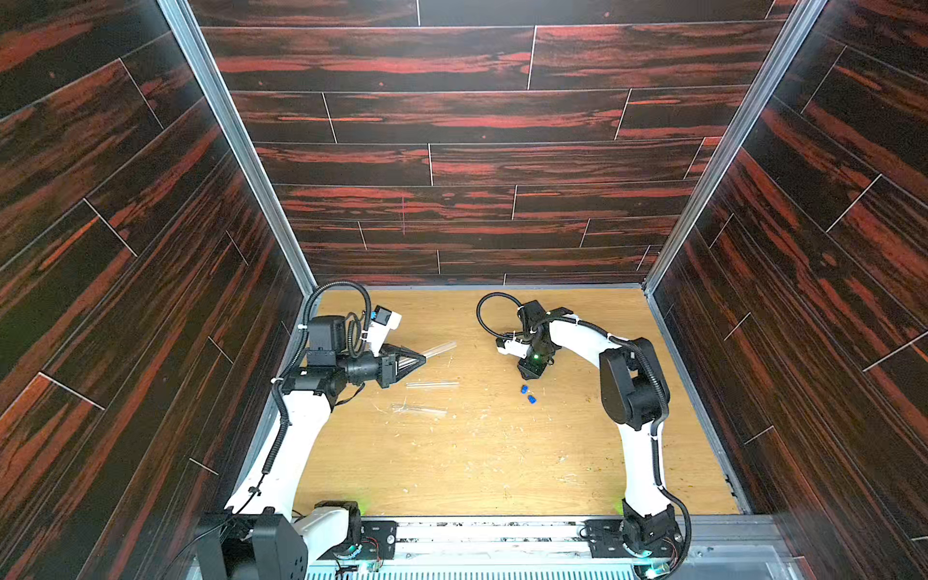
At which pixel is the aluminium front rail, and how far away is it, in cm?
(447, 548), 75.1 cm
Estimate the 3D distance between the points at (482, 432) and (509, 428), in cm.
7.0
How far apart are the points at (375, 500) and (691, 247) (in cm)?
110.1
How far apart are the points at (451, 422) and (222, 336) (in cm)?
58.1
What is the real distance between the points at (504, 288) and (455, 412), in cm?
50.5
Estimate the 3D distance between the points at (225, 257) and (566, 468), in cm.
93.9
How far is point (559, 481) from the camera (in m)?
0.829
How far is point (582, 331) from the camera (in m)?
0.683
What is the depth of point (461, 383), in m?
0.984
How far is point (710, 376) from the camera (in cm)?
95.7
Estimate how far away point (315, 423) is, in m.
0.517
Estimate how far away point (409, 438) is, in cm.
89.0
